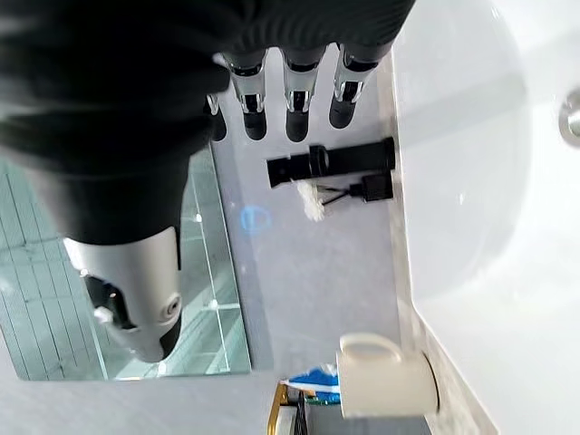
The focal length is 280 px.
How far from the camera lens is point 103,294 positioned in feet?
0.245

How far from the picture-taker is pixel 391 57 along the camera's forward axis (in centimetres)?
34.1

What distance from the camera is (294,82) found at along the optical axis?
13.0cm

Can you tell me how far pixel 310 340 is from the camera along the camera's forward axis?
542mm

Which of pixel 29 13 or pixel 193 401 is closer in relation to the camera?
pixel 29 13

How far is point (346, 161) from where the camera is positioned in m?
0.409

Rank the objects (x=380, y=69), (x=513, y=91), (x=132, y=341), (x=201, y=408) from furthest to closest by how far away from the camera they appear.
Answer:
1. (x=201, y=408)
2. (x=380, y=69)
3. (x=513, y=91)
4. (x=132, y=341)

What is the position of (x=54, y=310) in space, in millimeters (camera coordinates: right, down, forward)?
(-522, 191, 689)

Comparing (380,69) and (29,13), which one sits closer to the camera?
(29,13)

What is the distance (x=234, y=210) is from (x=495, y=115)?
1.292 feet

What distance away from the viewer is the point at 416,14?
0.320 meters

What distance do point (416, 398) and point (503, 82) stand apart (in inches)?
14.27

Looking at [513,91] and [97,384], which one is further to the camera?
[97,384]

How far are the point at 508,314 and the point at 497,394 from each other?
0.100 metres

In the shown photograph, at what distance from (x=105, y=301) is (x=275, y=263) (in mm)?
459

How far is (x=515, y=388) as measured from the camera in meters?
0.217

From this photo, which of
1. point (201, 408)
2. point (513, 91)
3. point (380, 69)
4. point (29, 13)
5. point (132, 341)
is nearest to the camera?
point (29, 13)

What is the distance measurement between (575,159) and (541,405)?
20.6cm

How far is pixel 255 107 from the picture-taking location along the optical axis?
0.481ft

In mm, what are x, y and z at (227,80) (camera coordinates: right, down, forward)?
(-11, -34, 66)

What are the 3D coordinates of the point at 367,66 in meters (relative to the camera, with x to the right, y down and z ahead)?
(0.035, -0.062, 0.108)

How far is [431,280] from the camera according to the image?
0.367 m

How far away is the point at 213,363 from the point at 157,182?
624 mm
